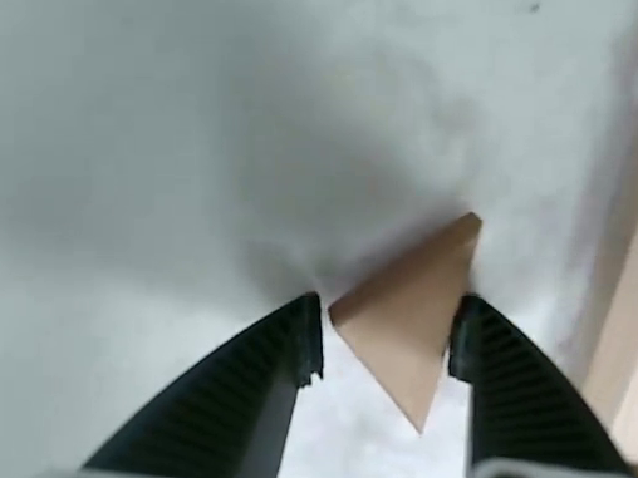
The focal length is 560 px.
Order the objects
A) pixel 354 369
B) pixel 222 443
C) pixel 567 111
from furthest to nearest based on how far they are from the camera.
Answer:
pixel 354 369 → pixel 567 111 → pixel 222 443

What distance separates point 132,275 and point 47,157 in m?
0.030

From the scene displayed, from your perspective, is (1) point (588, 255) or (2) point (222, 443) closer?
(2) point (222, 443)

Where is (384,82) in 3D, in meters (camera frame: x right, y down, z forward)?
(0.013, -0.031, 0.110)

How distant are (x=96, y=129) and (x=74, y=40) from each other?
17 mm

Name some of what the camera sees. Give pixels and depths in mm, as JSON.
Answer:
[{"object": "tan triangle", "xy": [411, 291], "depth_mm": 121}]

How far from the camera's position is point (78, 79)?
0.364 ft

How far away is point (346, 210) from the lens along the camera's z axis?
0.121 meters

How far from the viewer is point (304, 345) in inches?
4.65

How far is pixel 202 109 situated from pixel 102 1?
2.5 cm

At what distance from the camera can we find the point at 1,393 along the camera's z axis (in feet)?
0.464

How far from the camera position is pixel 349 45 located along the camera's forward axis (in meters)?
0.107

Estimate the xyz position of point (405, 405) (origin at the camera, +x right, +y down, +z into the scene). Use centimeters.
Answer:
(2.0, 3.9, 13.3)

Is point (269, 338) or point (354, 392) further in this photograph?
point (354, 392)

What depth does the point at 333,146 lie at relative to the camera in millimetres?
115

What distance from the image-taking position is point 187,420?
94mm

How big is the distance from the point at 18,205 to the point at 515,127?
10.4 cm

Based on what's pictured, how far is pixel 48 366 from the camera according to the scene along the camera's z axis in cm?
13.8
